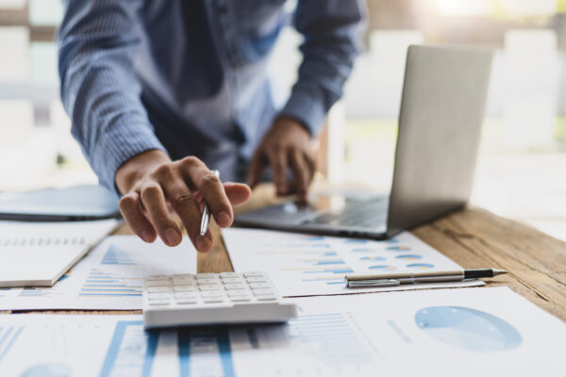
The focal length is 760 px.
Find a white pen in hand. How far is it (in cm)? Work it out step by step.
Position in the image: (207, 211)
Edges: (202, 235), (215, 170)
Span in the image = √((215 - 202)² + (235 - 170)²) = 66 px
Real span ≈ 6.5 cm
Depth = focal length · real span / span in the image = 760 · 6.5 / 66 = 74.8 cm
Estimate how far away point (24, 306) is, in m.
0.648
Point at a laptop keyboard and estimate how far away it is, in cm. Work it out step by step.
Position in the image: (357, 214)
Edges: (305, 222), (386, 209)
Span in the image = √((386 - 305)² + (222 - 209)²) = 82 px
Real span ≈ 10.6 cm
Depth = focal length · real span / span in the image = 760 · 10.6 / 82 = 98.2 cm
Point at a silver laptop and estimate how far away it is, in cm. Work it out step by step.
Position in the image: (416, 154)
Edges: (329, 233), (491, 54)
Span in the image = √((491 - 329)² + (233 - 54)²) = 241 px
Real span ≈ 29.3 cm
Depth = focal length · real span / span in the image = 760 · 29.3 / 241 = 92.4 cm
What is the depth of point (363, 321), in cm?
62.8
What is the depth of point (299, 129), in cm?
120.5
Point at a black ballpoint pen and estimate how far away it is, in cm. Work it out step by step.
Position in the image: (418, 276)
Edges: (344, 280), (507, 272)
Span in the image = √((507 - 344)² + (280 - 272)²) = 163 px
Real span ≈ 15.1 cm
Depth = focal length · real span / span in the image = 760 · 15.1 / 163 = 70.4 cm
